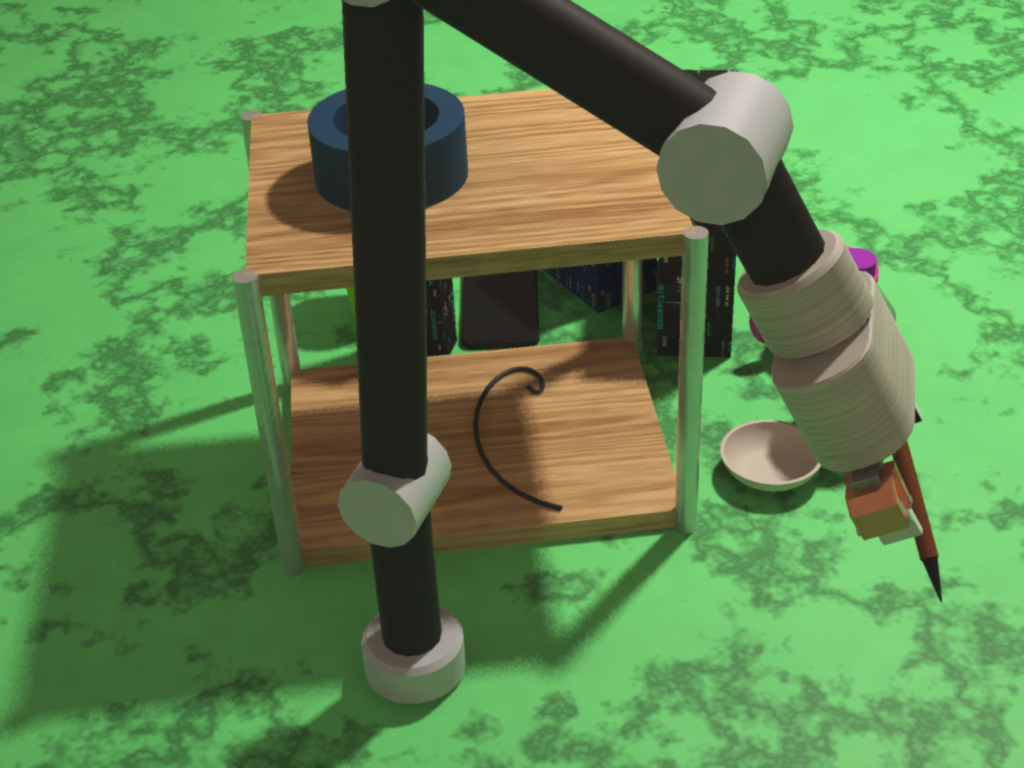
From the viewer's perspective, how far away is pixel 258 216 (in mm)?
1096

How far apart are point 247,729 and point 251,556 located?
17.4 centimetres

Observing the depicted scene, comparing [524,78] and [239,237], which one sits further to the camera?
[524,78]

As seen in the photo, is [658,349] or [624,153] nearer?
[624,153]

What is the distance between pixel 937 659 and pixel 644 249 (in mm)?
353

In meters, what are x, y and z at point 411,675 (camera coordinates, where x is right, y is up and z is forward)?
(-0.068, -0.197, 1.057)

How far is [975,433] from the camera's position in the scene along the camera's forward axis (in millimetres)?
1289

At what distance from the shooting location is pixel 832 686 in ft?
3.528

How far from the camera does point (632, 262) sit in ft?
4.378

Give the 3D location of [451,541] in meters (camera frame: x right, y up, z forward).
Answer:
(-0.046, -0.120, 1.194)

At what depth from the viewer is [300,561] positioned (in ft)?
3.872

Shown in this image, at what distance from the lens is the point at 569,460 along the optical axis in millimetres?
1255

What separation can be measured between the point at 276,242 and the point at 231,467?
290 mm

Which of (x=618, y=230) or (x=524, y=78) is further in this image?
(x=524, y=78)

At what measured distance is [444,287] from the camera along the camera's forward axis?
1364 mm

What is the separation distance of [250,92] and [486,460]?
78.5cm

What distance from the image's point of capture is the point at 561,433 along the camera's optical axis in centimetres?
128.4

